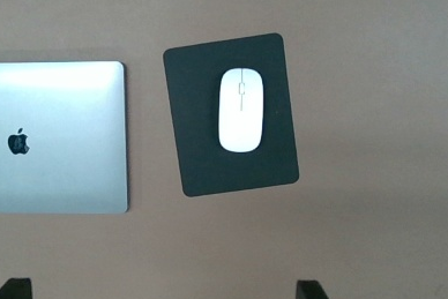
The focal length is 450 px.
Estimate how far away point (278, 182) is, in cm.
62.7
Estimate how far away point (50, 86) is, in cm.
61.2
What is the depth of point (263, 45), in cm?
60.7
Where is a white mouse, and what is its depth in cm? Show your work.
Location: (240, 91)
Endpoints: (240, 68), (240, 151)
Size in the image = 151 - 68 = 83 px
True size ~ 11.1 cm
Depth = focal length * true size / size in the image = 450 * 11.1 / 83 = 60.2 cm
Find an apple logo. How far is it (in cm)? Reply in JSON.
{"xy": [17, 141], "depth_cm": 62.2}
